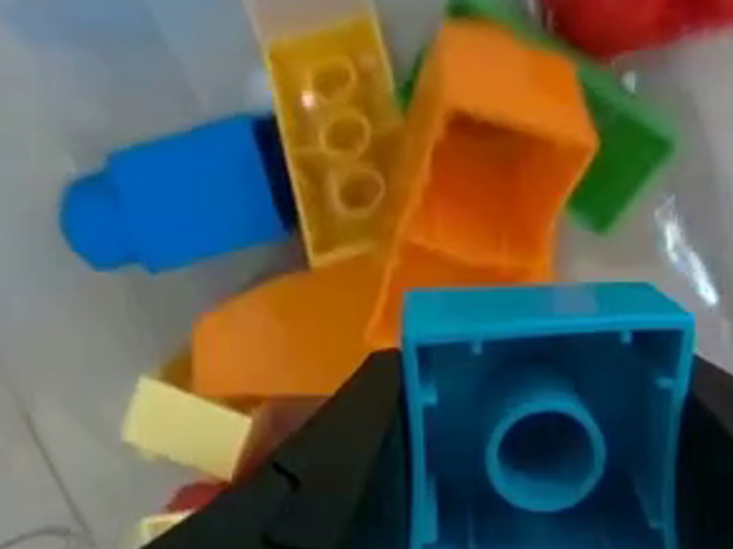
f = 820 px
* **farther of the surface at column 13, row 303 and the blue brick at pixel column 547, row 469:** The surface at column 13, row 303.
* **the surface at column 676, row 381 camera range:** 8.6cm.
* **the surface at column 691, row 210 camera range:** 23.1cm.
